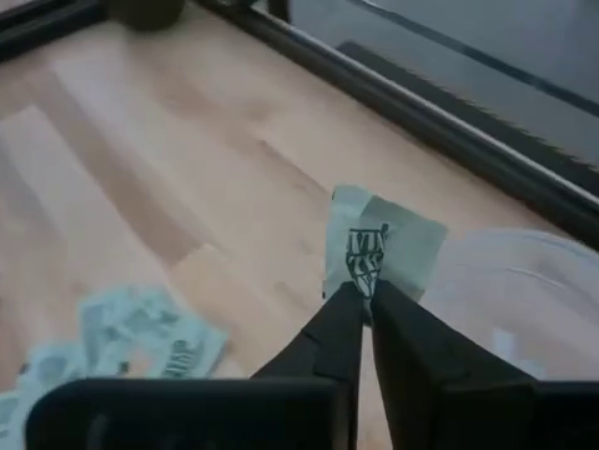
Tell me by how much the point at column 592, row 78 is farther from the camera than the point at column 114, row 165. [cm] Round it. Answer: 122 cm
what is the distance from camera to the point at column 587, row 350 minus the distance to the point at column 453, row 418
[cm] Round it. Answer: 18 cm
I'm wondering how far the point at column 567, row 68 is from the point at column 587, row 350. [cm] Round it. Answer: 188 cm
